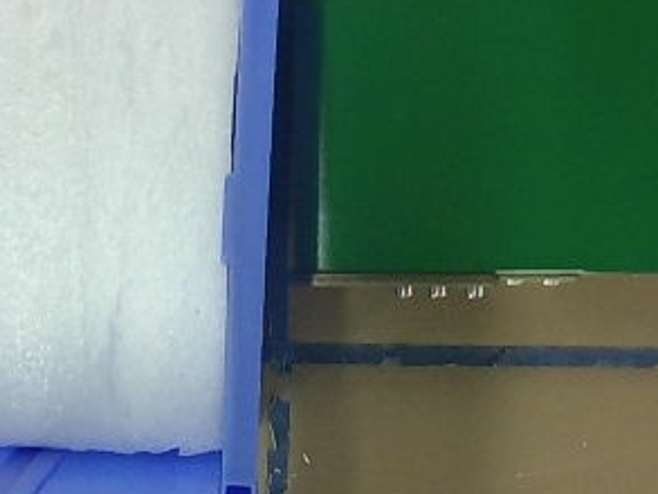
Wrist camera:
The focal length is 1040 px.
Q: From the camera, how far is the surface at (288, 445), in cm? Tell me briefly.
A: From the viewpoint of this photo, the surface at (288, 445) is 48.3 centimeters away.
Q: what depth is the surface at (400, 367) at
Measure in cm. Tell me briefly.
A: In camera coordinates, the surface at (400, 367) has a depth of 48.7 centimeters.
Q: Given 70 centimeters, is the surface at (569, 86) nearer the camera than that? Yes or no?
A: Yes.
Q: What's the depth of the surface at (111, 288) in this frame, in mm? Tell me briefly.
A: The distance between the lens and the surface at (111, 288) is 442 millimeters.
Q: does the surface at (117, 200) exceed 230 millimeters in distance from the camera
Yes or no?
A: Yes.
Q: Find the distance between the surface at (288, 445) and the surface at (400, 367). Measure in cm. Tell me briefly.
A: Measured in 3D, the distance from the surface at (288, 445) to the surface at (400, 367) is 6.4 centimeters.
